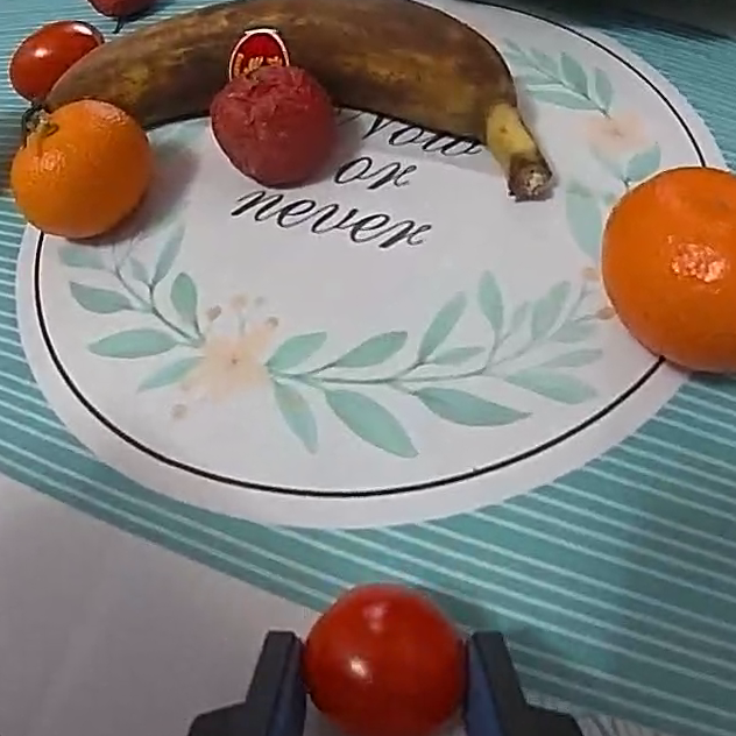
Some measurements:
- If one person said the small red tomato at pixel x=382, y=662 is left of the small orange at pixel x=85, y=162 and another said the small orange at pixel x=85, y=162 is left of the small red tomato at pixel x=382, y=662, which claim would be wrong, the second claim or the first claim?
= the first claim
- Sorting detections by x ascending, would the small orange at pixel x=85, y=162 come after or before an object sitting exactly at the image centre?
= before
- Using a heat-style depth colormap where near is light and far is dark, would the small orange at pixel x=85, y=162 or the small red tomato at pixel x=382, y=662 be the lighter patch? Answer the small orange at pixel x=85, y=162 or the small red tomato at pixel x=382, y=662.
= the small red tomato
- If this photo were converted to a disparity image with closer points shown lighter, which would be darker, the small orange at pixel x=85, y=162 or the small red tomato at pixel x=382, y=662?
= the small orange
